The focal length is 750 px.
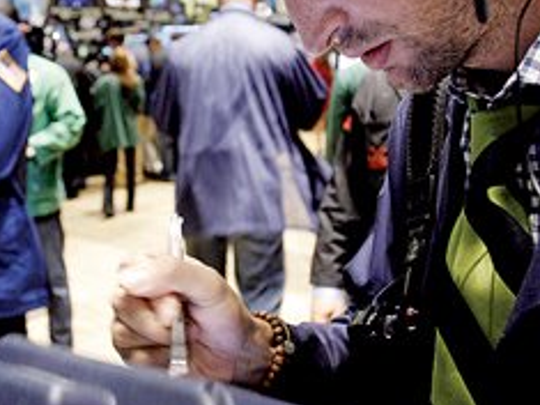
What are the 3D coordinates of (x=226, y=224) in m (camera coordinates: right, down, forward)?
(-0.21, 0.09, 3.49)

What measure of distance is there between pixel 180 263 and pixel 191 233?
2697 mm

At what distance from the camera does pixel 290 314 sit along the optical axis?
174 inches

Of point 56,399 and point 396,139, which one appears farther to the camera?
point 396,139

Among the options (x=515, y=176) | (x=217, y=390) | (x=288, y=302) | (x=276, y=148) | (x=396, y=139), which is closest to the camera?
(x=217, y=390)

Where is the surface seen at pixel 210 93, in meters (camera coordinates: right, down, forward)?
(-0.28, -0.50, 3.40)

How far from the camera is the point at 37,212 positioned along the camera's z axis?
3646 millimetres

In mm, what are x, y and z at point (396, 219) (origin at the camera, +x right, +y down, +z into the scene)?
(203, 25, 1233)

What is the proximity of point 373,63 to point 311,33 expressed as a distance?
94 millimetres

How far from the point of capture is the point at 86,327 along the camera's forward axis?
422 centimetres

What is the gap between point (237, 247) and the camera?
359 centimetres

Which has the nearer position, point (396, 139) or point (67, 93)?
point (396, 139)

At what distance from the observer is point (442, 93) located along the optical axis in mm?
1119

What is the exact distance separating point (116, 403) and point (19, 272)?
7.09 feet

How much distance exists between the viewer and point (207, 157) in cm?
344

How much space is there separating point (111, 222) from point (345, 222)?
427 centimetres

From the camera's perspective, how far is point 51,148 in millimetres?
3549

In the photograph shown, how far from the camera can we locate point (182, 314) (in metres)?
1.00

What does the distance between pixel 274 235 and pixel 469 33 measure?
268 cm

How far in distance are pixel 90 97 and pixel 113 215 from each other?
1.37 metres

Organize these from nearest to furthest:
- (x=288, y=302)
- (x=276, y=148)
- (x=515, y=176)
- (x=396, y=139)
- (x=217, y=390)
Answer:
(x=217, y=390)
(x=515, y=176)
(x=396, y=139)
(x=276, y=148)
(x=288, y=302)

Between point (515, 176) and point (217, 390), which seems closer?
point (217, 390)

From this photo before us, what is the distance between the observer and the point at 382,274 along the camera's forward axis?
1235mm
